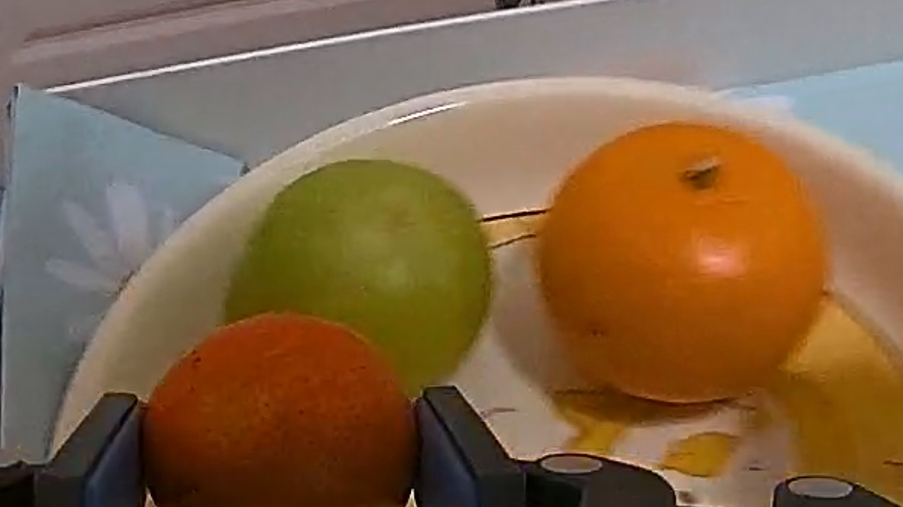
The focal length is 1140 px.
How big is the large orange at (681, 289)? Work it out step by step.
Actual size ~ 5.7 cm
Edge pixels: (681, 124), (681, 402)
Size in pixels = 402 - 124 = 278 px
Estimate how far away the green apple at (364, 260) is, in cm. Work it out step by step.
Actual size ~ 5.0 cm
Edge pixels: (261, 219), (487, 309)
Size in pixels = sqrt((487 - 261)**2 + (309 - 219)**2) = 243 px
Distance = focal length * actual size / size in pixels = 1140 * 5.0 / 243 = 23.5 cm
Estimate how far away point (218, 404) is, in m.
0.135
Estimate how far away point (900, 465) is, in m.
0.210
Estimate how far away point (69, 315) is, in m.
0.241
